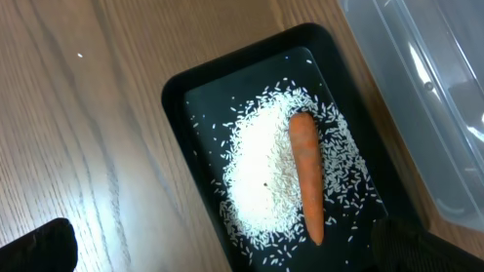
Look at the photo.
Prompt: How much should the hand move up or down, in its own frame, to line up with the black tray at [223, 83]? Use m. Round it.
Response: down: 0.04 m

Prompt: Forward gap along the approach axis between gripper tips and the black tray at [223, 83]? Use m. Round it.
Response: 0.27 m

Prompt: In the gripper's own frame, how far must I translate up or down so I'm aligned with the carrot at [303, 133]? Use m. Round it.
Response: down: 0.08 m

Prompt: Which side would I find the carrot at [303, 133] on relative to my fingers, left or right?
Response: right

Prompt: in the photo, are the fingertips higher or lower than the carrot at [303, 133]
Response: lower

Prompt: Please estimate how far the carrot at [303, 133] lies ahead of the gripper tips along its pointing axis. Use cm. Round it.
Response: 22 cm

